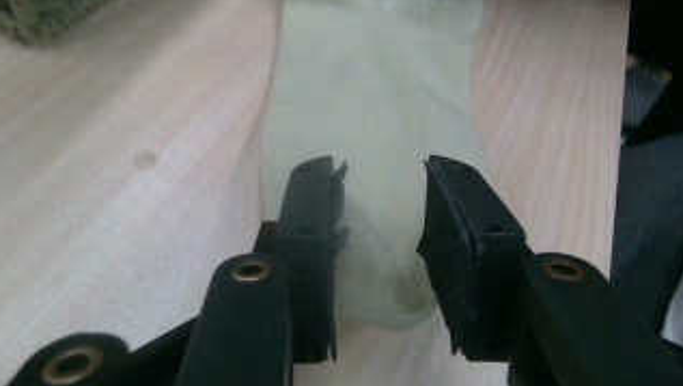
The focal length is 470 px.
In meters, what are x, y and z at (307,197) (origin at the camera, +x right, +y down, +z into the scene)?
(-0.007, 0.001, 0.090)

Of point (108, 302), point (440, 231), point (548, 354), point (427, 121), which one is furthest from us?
point (427, 121)

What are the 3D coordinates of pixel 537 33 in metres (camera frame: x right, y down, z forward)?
(0.097, -0.079, 0.226)

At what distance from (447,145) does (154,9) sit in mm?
117

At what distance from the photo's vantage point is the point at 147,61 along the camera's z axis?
0.152m

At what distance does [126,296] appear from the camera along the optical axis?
0.382ft

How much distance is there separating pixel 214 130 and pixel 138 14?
5.6 centimetres

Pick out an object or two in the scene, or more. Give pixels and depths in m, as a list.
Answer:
- sock (369,102): 0.170 m

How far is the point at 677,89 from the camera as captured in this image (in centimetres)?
37.2

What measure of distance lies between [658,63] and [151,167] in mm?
428

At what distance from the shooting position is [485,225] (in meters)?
0.077

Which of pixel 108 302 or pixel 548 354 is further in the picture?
pixel 108 302

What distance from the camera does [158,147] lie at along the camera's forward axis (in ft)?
0.454

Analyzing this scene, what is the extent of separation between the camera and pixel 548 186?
0.177 meters

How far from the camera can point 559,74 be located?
214 mm

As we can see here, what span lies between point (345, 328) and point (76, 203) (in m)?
0.079

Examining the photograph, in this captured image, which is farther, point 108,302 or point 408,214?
point 408,214

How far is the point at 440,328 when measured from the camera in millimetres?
120
